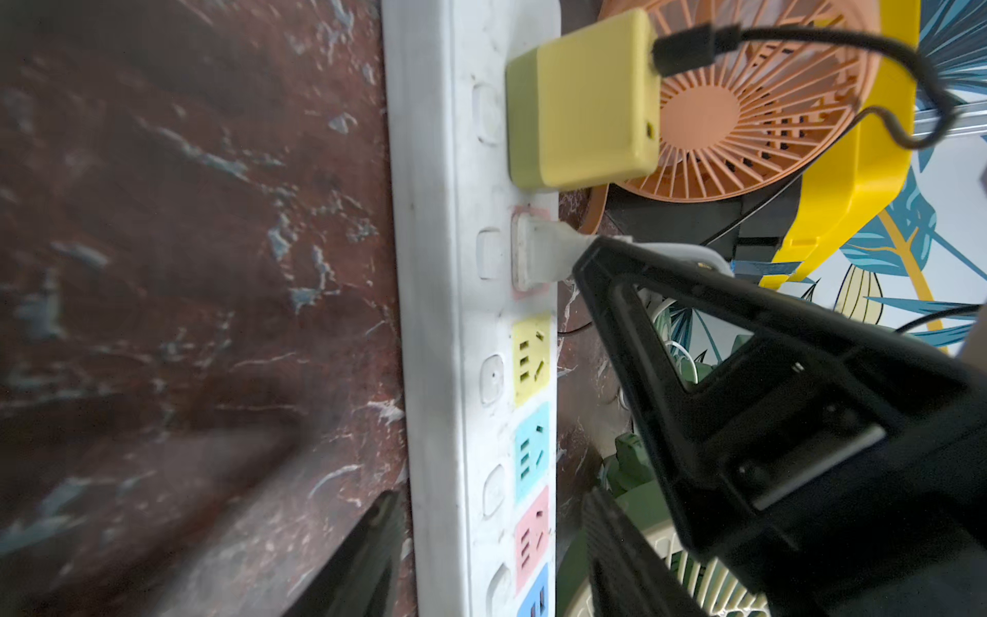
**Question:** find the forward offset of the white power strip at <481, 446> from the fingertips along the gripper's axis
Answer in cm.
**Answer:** Roughly 2.7 cm

